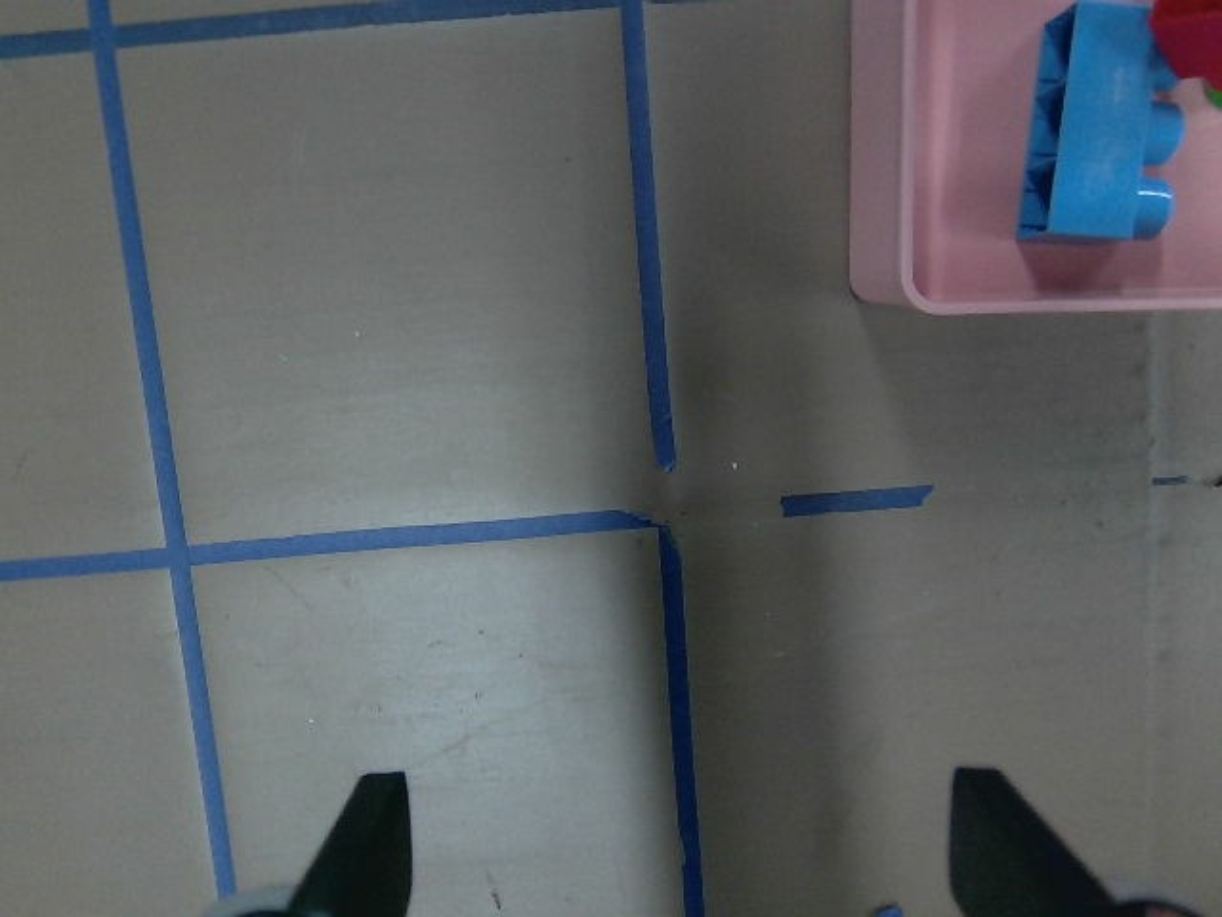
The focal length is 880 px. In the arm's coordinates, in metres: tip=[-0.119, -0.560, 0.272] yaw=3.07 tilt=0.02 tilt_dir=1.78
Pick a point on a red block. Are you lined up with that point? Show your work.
Red block: pixel (1186, 27)
Spot straight below the gripper: (638, 507)
Offset right in the picture ≈ 0.228 m
Offset up in the picture ≈ 0.210 m
Picture right, in the arm's axes = (cos(yaw), sin(yaw)) = (cos(3.07), sin(3.07)) = (-0.997, 0.072)
Picture up, in the arm's axes = (-sin(yaw), cos(yaw)) = (-0.072, -0.997)
Move = offset right · picture right + offset up · picture up = 0.228 · (-0.997, 0.072) + 0.210 · (-0.072, -0.997) = (-0.242, -0.193) m
Goal = tip + move = (-0.119, -0.560) + (-0.242, -0.193) = (-0.361, -0.753) m
Length of the move = √((-0.242)² + (-0.193)²) = 0.310 m
Lined up (within 0.02 m)? 0.310 ≥ 0.02, so no
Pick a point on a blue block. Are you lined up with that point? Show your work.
Blue block: pixel (1100, 123)
Spot straight below the gripper: (638, 507)
Offset right in the picture ≈ 0.198 m
Offset up in the picture ≈ 0.174 m
Picture right, in the arm's axes = (cos(yaw), sin(yaw)) = (cos(3.07), sin(3.07)) = (-0.997, 0.072)
Picture up, in the arm's axes = (-sin(yaw), cos(yaw)) = (-0.072, -0.997)
Move = offset right · picture right + offset up · picture up = 0.198 · (-0.997, 0.072) + 0.174 · (-0.072, -0.997) = (-0.210, -0.159) m
Goal = tip + move = (-0.119, -0.560) + (-0.210, -0.159) = (-0.329, -0.719) m
Length of the move = √((-0.210)² + (-0.159)²) = 0.263 m
Lined up (within 0.02 m)? 0.263 ≥ 0.02, so no
